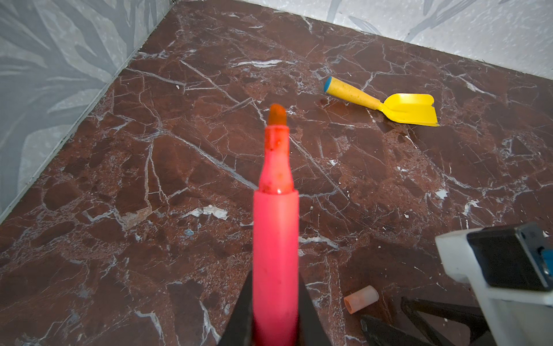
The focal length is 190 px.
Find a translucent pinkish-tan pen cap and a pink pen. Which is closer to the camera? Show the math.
Translucent pinkish-tan pen cap: pixel (360, 299), depth ~ 21.5 cm
Pink pen: pixel (275, 197), depth ~ 5.7 cm
Compare the depths: 5.7 < 21.5
Answer: pink pen
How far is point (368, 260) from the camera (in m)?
0.245
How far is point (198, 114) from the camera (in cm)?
30.8
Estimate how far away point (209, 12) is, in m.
0.428
